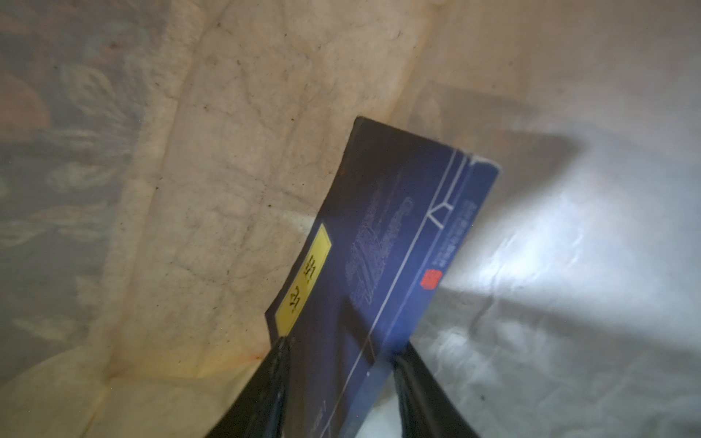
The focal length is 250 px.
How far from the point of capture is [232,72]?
147 millimetres

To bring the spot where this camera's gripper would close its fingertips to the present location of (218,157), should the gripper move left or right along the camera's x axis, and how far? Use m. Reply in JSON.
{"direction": "left", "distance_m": 0.079}

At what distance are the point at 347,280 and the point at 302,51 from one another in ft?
0.426

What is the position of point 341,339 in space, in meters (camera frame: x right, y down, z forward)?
(-0.001, 0.049, 0.104)

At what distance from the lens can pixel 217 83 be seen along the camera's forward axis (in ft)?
0.482

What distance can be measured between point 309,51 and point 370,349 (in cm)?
15.6

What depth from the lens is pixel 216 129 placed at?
0.152 metres

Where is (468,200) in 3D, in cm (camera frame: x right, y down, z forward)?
(3.9, -0.4, 7.6)

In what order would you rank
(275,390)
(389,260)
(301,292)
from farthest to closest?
(301,292), (389,260), (275,390)

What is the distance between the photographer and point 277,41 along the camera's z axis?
147mm

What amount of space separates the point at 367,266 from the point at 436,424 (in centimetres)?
5.3

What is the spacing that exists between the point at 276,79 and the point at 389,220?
4.43 inches

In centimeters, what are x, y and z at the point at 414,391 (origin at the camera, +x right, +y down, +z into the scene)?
(2.2, 5.0, 7.5)

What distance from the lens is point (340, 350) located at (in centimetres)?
10.3

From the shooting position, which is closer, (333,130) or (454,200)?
(454,200)

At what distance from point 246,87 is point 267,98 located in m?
0.013

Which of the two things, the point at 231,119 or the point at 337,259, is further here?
the point at 231,119

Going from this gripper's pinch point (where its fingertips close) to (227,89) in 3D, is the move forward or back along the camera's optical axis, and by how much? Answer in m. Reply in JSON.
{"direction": "forward", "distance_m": 0.053}

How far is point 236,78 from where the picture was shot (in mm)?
148

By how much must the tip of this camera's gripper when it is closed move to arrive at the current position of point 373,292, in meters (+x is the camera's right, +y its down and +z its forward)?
(0.011, -0.022, 0.002)

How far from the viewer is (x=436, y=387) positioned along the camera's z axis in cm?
7.0

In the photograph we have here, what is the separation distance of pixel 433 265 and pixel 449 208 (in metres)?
0.018

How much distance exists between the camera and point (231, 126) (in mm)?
153

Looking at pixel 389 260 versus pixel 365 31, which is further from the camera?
pixel 365 31

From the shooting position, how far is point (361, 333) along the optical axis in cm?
9.7

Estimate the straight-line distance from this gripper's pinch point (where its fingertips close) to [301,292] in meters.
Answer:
0.058

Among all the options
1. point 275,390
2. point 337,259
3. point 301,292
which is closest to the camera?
point 275,390
